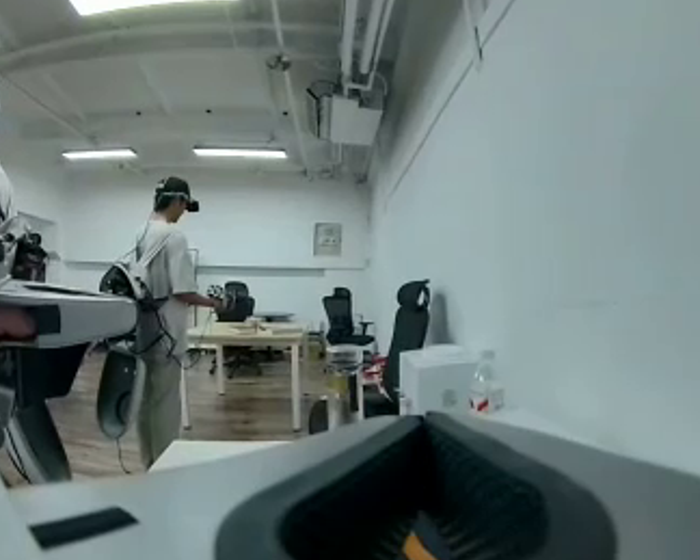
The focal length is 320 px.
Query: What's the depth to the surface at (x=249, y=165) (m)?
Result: about 4.96 metres
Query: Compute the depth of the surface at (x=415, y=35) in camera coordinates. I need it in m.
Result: about 2.20 metres
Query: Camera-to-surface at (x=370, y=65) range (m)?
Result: about 2.11 metres
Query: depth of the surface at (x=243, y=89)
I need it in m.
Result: about 3.54 metres
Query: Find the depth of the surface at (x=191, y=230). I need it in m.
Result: about 5.07 metres
